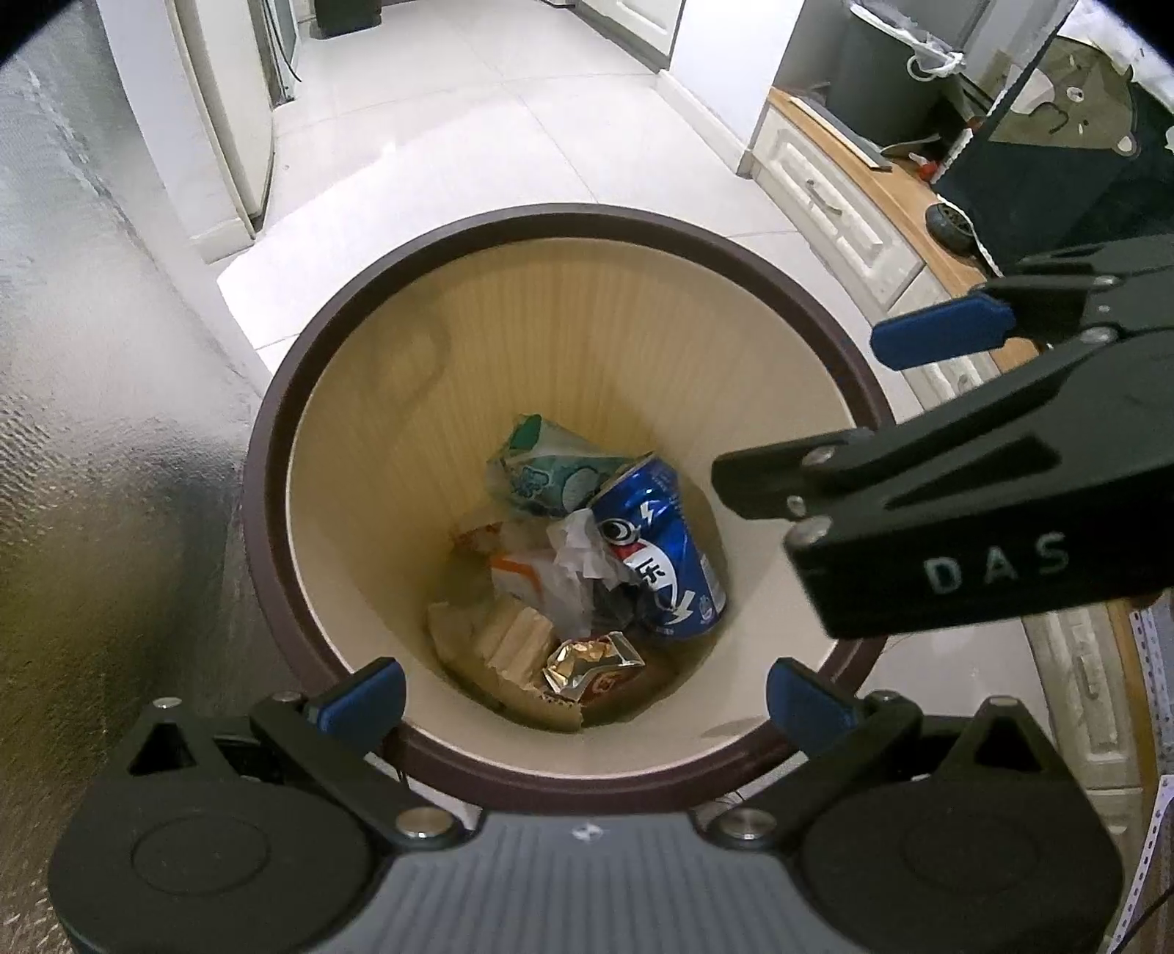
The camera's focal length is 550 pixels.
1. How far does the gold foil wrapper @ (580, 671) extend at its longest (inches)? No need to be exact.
Approximately 2 inches.
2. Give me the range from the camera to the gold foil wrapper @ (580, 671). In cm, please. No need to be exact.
The gold foil wrapper @ (580, 671) sits about 32 centimetres away.
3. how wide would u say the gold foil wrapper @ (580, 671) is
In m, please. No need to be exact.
Somewhere near 0.04 metres.
